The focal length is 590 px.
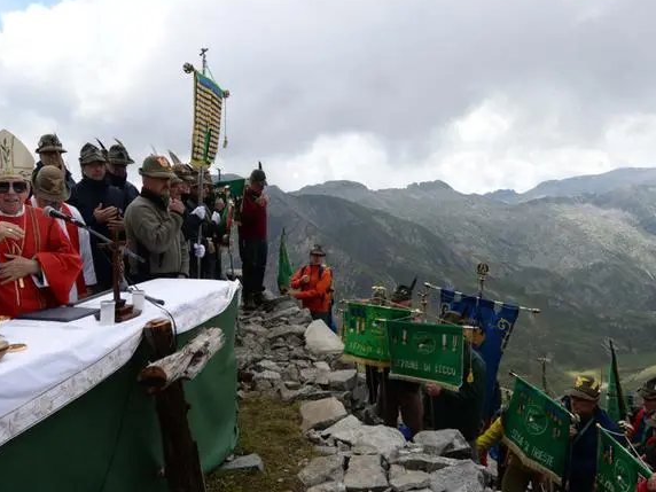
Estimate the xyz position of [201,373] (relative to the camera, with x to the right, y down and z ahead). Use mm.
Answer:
(-1238, 1242, 5701)

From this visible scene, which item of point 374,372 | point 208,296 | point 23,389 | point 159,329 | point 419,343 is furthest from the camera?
point 374,372

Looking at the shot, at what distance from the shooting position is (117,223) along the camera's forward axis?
7400mm

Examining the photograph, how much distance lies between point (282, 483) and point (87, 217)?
4.71 metres

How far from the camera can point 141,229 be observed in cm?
671

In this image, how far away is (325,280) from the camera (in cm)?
1513

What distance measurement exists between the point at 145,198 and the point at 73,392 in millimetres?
3223

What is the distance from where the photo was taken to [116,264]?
4859mm

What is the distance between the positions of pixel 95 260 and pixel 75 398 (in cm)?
451

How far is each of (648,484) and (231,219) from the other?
9.45 m

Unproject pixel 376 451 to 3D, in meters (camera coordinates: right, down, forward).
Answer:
(0.56, 2.39, 6.89)

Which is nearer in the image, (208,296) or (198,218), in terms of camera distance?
(208,296)

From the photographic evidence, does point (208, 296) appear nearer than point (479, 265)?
Yes

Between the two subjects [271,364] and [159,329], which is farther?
[271,364]

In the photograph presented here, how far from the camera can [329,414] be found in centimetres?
798

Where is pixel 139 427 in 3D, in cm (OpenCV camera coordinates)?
(-157, 151, 485)

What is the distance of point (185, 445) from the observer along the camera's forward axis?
15.8ft

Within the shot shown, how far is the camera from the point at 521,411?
801 cm

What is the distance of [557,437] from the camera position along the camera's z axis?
7.42 metres

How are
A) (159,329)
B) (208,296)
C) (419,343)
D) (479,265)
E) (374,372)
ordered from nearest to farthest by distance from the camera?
(159,329) < (208,296) < (419,343) < (374,372) < (479,265)

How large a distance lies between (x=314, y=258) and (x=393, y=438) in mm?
7993

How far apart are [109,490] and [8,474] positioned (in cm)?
103

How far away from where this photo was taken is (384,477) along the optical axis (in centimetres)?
635
